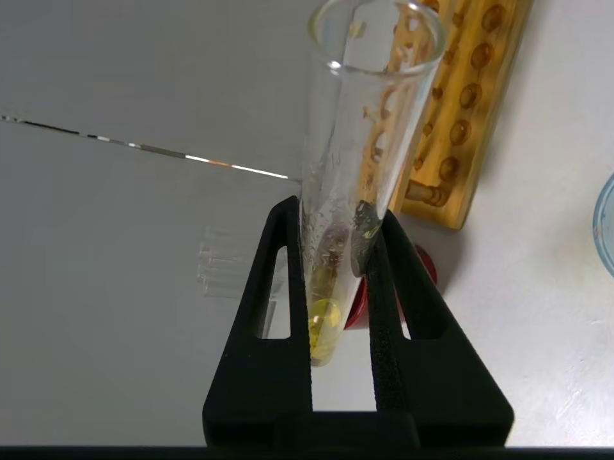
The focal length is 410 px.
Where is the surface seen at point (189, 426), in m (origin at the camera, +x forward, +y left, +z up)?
(0.518, 0.149, -0.249)

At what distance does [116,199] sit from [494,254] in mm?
334

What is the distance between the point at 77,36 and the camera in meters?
0.332

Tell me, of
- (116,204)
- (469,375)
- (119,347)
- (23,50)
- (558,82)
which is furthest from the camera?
(119,347)

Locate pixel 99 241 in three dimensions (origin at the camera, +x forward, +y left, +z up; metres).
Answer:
(0.390, 0.200, -0.011)

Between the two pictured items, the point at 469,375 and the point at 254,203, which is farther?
the point at 254,203

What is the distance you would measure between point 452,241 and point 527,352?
0.099 meters

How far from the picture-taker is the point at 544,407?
275 mm

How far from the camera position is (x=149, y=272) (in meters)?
0.428

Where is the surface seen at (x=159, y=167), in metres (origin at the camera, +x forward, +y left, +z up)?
(0.402, 0.146, 0.062)

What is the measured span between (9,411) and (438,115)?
18.89 inches

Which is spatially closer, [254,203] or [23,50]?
[23,50]

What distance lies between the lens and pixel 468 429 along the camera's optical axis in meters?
0.067

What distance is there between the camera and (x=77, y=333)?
0.402 meters

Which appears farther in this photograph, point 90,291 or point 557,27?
point 90,291

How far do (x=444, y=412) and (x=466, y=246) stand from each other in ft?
0.939

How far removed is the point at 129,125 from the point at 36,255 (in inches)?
5.67

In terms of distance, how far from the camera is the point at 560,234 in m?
0.280

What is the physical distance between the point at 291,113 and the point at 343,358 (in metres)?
0.276

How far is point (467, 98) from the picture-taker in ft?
1.080

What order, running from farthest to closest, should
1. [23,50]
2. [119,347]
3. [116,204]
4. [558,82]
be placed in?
[119,347]
[116,204]
[23,50]
[558,82]

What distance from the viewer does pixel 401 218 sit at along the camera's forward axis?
389 millimetres

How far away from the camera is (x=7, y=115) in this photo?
1.053 feet
